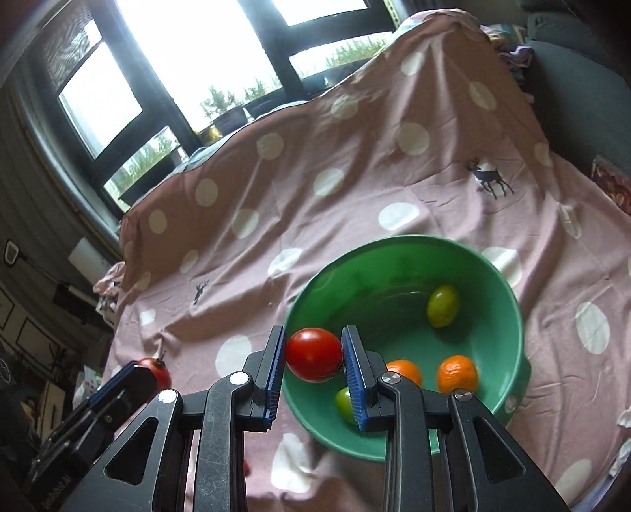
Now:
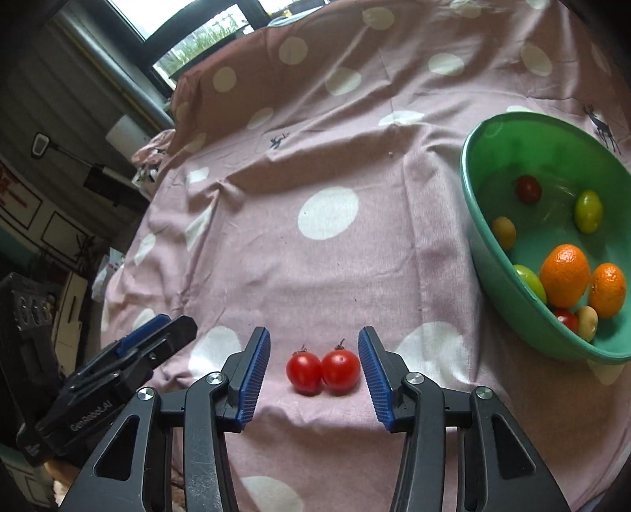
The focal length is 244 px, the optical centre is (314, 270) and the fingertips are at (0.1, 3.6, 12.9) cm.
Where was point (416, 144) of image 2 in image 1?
[285, 294]
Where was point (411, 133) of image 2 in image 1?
[283, 283]
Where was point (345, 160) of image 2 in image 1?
[240, 313]
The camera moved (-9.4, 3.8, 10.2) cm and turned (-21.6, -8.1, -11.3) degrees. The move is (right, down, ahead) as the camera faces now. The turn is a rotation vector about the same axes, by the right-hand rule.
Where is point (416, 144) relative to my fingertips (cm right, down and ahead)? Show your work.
In image 1: (285, 294)
Lens distortion: too large to triangulate
Depth: about 21.1 cm
Right of the camera: about 10.5 cm
Down from the camera: about -13.0 cm
Offset = (right, down, depth) - fingertips = (10.5, -13.0, 21.1) - (0.1, 3.6, 12.9) = (10.4, -16.6, 8.2) cm
Would closing now pinch that exact spot? no
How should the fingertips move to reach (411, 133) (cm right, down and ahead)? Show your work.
In image 1: (283, 283)
Lens distortion: too large to triangulate
Depth: about 22.0 cm
Right of the camera: about 10.5 cm
Down from the camera: about -14.9 cm
Offset = (right, down, depth) - fingertips = (10.5, -14.9, 22.0) - (0.1, 3.6, 12.9) = (10.4, -18.5, 9.1) cm
Would closing now pinch that exact spot? no
